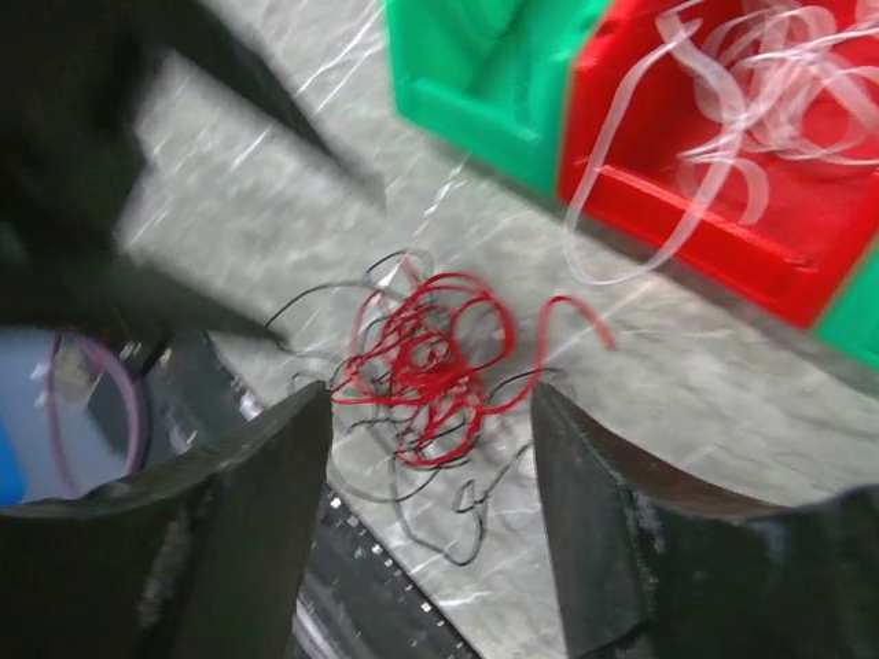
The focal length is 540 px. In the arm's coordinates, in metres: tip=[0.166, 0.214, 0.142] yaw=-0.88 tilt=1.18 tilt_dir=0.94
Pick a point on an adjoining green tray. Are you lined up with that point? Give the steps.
Adjoining green tray: pixel (481, 67)
Spot straight below the gripper: (582, 421)
Offset right in the image ≈ -0.048 m
Offset up in the image ≈ 0.212 m
Image right, in the arm's axes = (cos(yaw), sin(yaw)) = (cos(-0.88), sin(-0.88)) = (0.637, -0.771)
Image up, in the arm's axes = (-sin(yaw), cos(yaw)) = (0.771, 0.637)
Move = offset right · image right + offset up · image up = -0.048 · (0.637, -0.771) + 0.212 · (0.771, 0.637) = (0.133, 0.172) m
New position = tip + move = (0.166, 0.214) + (0.133, 0.172) = (0.299, 0.386) m
Distance to move = √(0.133² + 0.172²) = 0.217 m
Lined up (within 0.02 m)? 0.217 ≥ 0.02, so no
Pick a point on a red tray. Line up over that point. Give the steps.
Red tray: pixel (786, 261)
Spot straight below the gripper: (582, 421)
Offset right in the image ≈ 0.091 m
Offset up in the image ≈ 0.051 m
Image right, in the arm's axes = (cos(yaw), sin(yaw)) = (cos(-0.88), sin(-0.88)) = (0.637, -0.771)
Image up, in the arm's axes = (-sin(yaw), cos(yaw)) = (0.771, 0.637)
Move = offset right · image right + offset up · image up = 0.091 · (0.637, -0.771) + 0.051 · (0.771, 0.637) = (0.097, -0.038) m
New position = tip + move = (0.166, 0.214) + (0.097, -0.038) = (0.263, 0.176) m
Distance to move = √(0.097² + (-0.038)²) = 0.104 m
Lined up before moving (within 0.02 m)? 0.104 ≥ 0.02, so no
